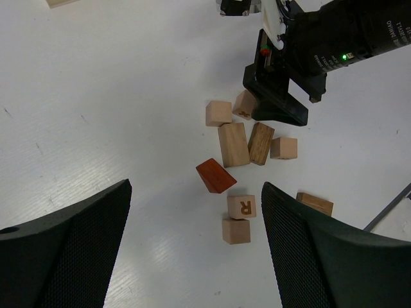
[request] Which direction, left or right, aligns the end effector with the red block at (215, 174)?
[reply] Right
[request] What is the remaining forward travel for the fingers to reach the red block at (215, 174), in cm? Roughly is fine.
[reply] 12 cm
